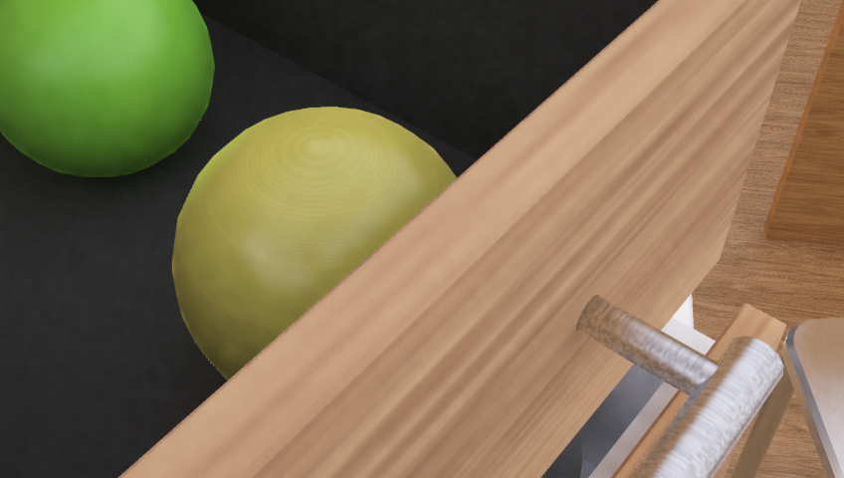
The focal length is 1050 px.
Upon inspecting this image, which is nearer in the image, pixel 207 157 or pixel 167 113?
pixel 167 113

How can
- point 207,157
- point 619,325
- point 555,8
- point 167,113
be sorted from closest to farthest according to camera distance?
1. point 619,325
2. point 555,8
3. point 167,113
4. point 207,157

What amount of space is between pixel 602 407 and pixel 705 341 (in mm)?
52

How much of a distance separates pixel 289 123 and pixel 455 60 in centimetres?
8.3

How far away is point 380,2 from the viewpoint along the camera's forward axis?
0.29 meters

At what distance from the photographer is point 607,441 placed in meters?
0.34

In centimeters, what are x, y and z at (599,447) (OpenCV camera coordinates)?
(5.9, 6.9, 34.9)

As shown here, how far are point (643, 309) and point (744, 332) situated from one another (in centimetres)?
5.1

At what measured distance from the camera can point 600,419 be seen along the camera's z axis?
0.34m

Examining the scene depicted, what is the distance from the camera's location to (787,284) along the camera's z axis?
5.905 feet

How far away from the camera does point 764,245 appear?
186.2 cm

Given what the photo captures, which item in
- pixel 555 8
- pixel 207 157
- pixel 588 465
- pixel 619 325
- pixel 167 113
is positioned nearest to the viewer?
pixel 619 325

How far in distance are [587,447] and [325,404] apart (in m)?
0.24

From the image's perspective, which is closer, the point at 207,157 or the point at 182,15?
the point at 182,15

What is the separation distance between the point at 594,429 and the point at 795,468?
1.33 meters

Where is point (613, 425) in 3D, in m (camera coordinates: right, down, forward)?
(0.061, 0.060, 0.336)

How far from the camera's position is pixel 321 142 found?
206 millimetres

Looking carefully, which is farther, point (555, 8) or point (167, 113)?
point (167, 113)

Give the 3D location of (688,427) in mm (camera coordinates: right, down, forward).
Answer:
(45, 32, 177)

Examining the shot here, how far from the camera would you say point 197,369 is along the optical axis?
0.25 meters

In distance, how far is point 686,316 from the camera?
55.3 cm

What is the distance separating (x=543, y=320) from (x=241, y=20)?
0.20 m

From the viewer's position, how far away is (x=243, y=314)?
201 millimetres
